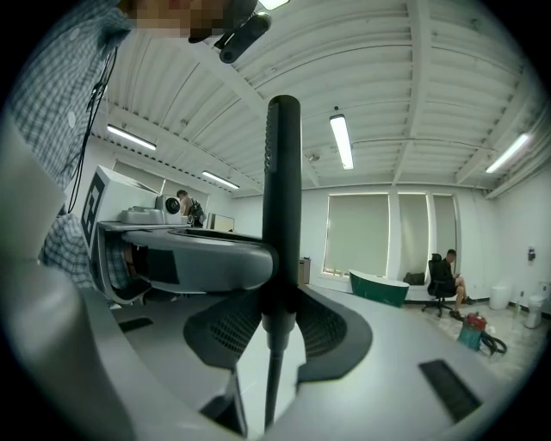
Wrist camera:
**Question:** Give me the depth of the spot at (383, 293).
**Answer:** 71.9 inches

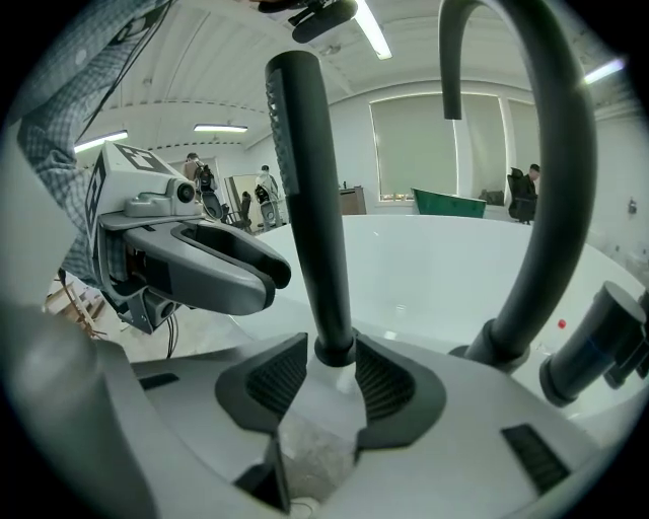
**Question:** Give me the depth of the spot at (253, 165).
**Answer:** 167.7 inches

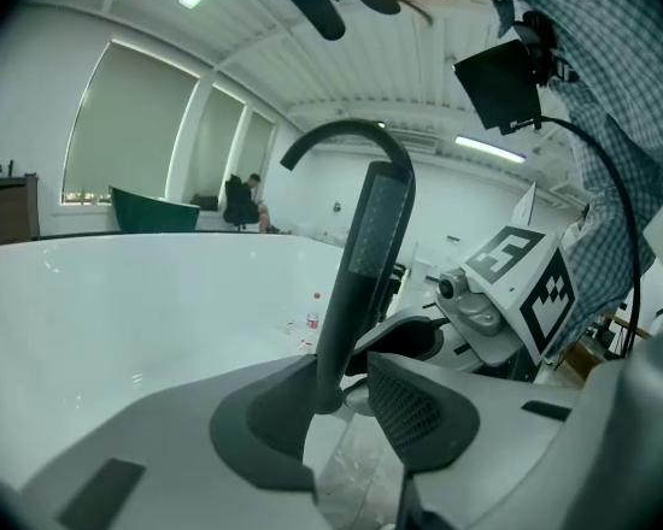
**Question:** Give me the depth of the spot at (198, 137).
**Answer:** 89.7 inches

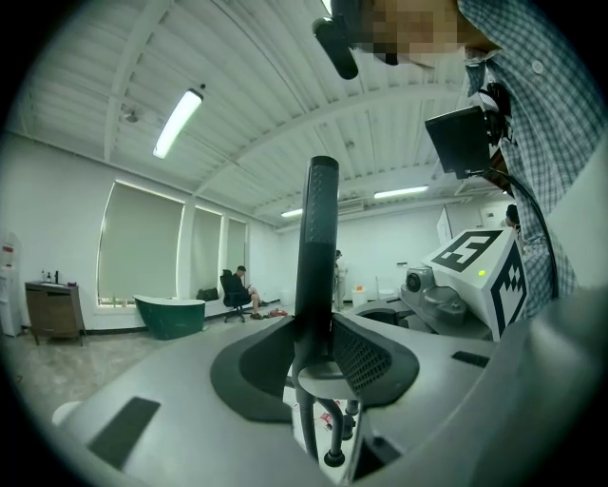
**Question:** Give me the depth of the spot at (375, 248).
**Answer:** 156.1 inches

